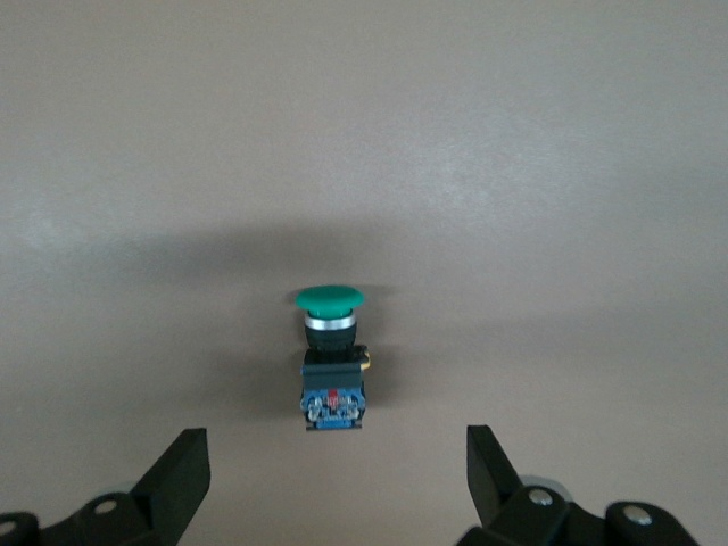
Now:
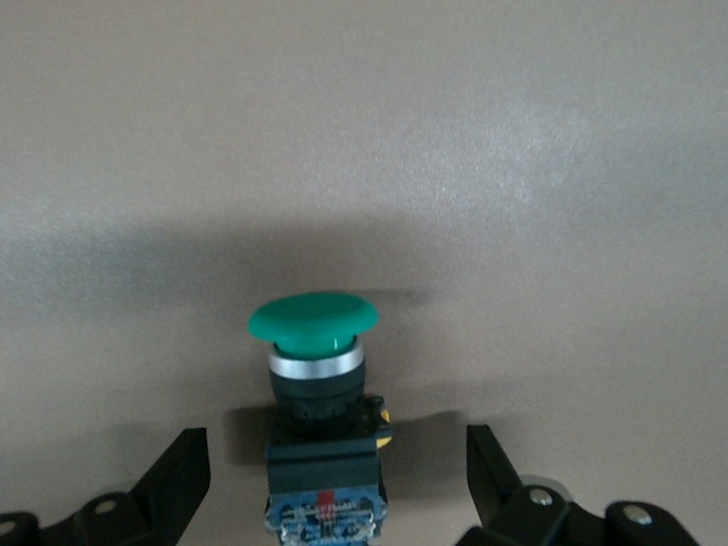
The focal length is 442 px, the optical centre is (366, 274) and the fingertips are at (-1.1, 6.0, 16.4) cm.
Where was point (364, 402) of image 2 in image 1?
[355, 346]
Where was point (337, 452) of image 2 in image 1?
[339, 370]
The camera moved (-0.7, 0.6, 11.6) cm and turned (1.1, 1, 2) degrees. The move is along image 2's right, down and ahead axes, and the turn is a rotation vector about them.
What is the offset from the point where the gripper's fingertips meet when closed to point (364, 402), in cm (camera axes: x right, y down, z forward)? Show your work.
Match in image 1: (355, 346)
Lens distortion: small
Corrected for the turn = (355, 346) rotated by (-1.1, -1, -2) degrees = (350, 355)
Disparity in y = 355 - 402 = -47 px
Pixels from centre = 355 - 274 = 81 px
Depth = (focal length * move down - pixels from centre * move ahead) / disparity = (442 * 0.6 - 81 * 11.6) / (-47) = (265.2 - 939.6) / (-47) = -674.4 / (-47) = 14.3 cm
Right of the camera = (x - centre x) * depth / focal length = (364 - 366) * 14.3 / 442 = -0.1 cm
Down from the camera = (y - centre y) * depth / focal length = (402 - 274) * 14.3 / 442 = 4.1 cm
From the fingertips = (right, down, depth) - fingertips = (-0.1, 4.1, 14.3) - (-1.1, 6.0, 16.4) = (1.0, -1.9, -2.1) cm
Between the fingers? no
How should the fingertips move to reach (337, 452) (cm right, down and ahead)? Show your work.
Match in image 1: (339, 370)
Lens distortion: small
Corrected for the turn = (339, 370) rotated by (-1.1, -1, -2) degrees = (335, 380)
Disparity in y = 380 - 452 = -72 px
Pixels from centre = 380 - 274 = 106 px
Depth = (focal length * move down - pixels from centre * move ahead) / disparity = (442 * 0.6 - 106 * 11.6) / (-72) = (265.2 - 1229.6) / (-72) = -964.4 / (-72) = 13.4 cm
Right of the camera = (x - centre x) * depth / focal length = (337 - 366) * 13.4 / 442 = -0.9 cm
Down from the camera = (y - centre y) * depth / focal length = (452 - 274) * 13.4 / 442 = 5.4 cm
From the fingertips = (right, down, depth) - fingertips = (-0.9, 5.4, 13.4) - (-1.1, 6.0, 16.4) = (0.2, -0.6, -3.0) cm
Between the fingers? maybe
